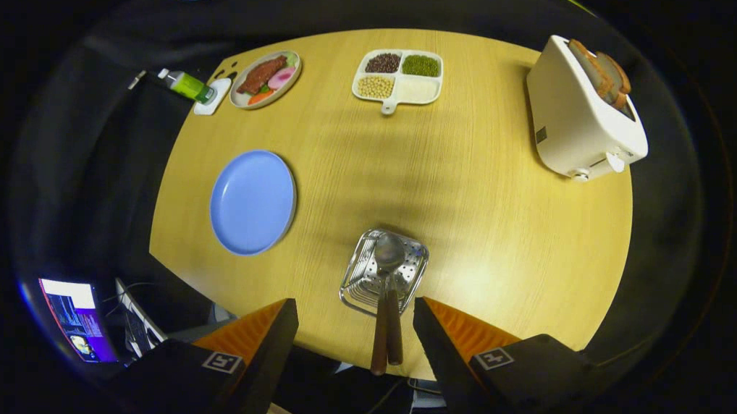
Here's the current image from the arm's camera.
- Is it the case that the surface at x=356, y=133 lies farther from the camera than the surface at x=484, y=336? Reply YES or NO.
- YES.
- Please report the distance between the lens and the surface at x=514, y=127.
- The camera sees the surface at x=514, y=127 at a depth of 302 mm.
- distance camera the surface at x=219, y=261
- The surface at x=219, y=261 appears at a camera distance of 399 mm.
